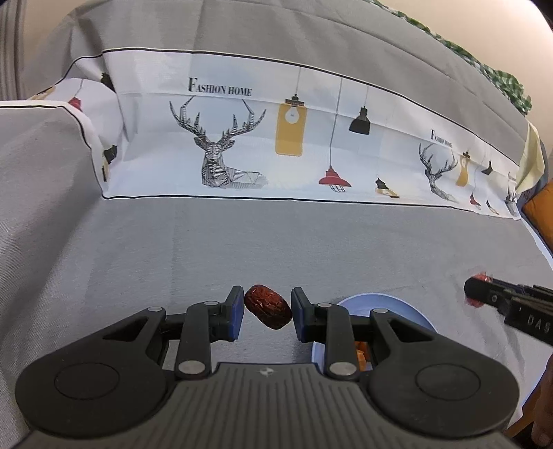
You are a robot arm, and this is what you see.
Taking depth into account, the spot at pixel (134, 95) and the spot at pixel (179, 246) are 29 cm apart.
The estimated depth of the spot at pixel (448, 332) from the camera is 31 cm.
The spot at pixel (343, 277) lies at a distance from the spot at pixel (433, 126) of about 54 cm.
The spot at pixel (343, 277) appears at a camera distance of 36 cm.
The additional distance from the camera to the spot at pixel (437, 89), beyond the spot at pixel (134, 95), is 13 cm.
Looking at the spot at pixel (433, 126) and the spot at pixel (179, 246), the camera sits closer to the spot at pixel (179, 246).
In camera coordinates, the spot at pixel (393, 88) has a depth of 49 cm.
